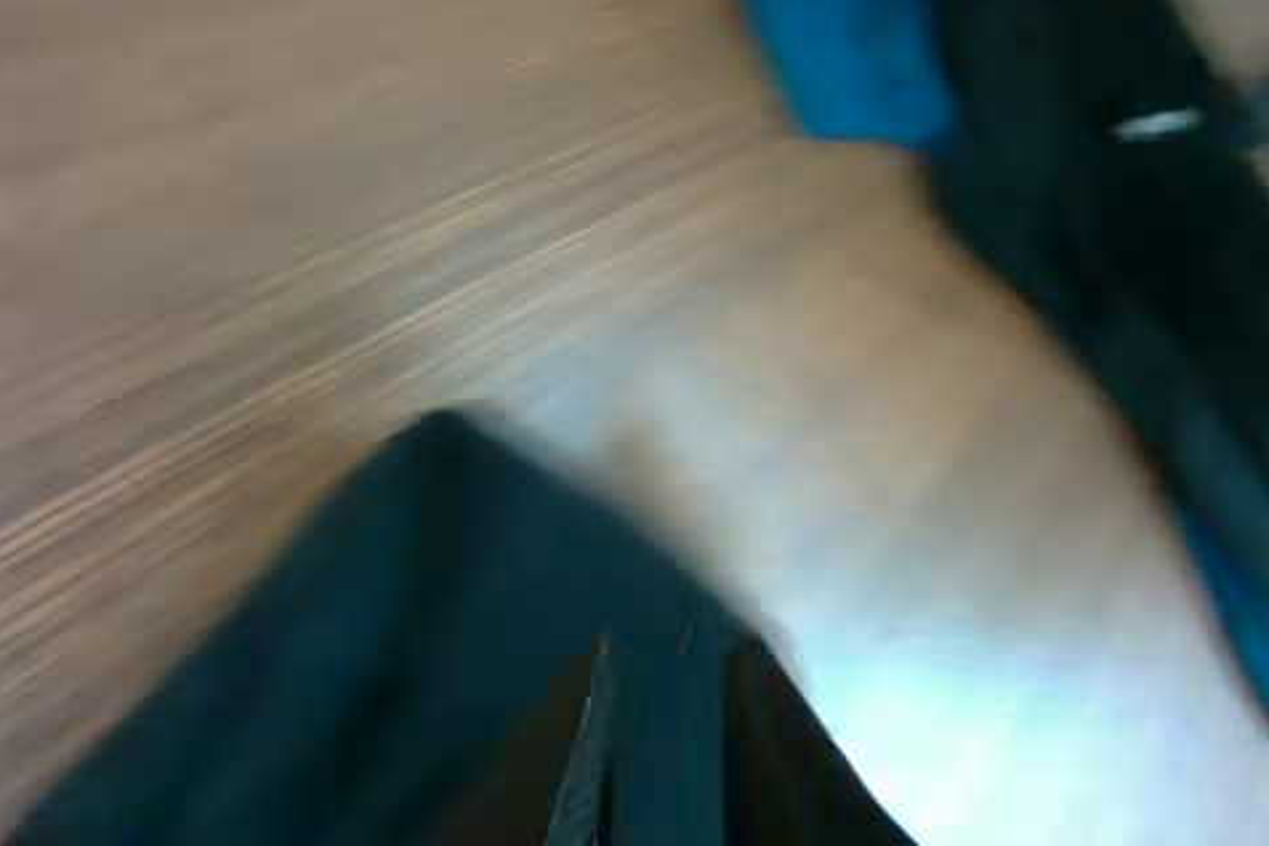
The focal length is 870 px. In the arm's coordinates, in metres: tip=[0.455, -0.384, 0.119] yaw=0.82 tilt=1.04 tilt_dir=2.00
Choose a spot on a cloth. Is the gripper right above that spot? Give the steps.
Cloth: at (472, 682)
Where the gripper would land: (362, 734)
Gap right in the image ~ 0.024 m
Gap up in the image ~ 0.013 m
Image right, in the arm's axes = (cos(yaw), sin(yaw)) = (cos(0.82), sin(0.82)) = (0.682, 0.731)
Image up, in the arm's axes = (-sin(yaw), cos(yaw)) = (-0.731, 0.682)
Move = gap right * image right + gap up * image up = 0.024 * (0.682, 0.731) + 0.013 * (-0.731, 0.682) = (0.007, 0.026) m
New position = tip + move = (0.455, -0.384) + (0.007, 0.026) = (0.462, -0.358) m
Length of the move = sqrt(0.007**2 + 0.026**2) = 0.027 m
Lined up (within 0.02 m)? 0.027 >= 0.02, so no
